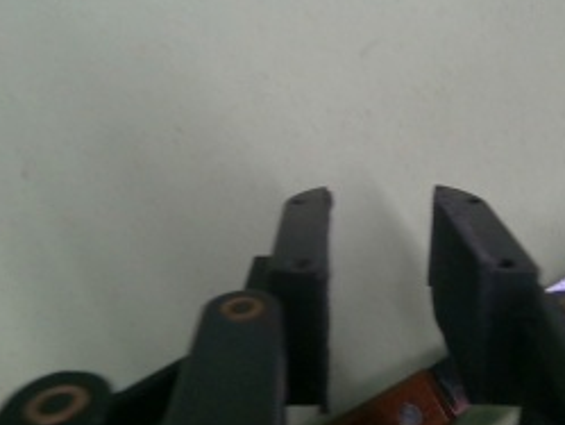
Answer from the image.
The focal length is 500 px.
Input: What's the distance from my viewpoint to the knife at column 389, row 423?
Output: Estimated at 12 cm.
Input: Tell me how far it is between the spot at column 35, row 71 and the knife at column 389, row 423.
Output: About 15 cm apart.
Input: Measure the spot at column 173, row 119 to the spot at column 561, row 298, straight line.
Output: Roughly 12 cm.
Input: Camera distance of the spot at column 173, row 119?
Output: About 15 cm.
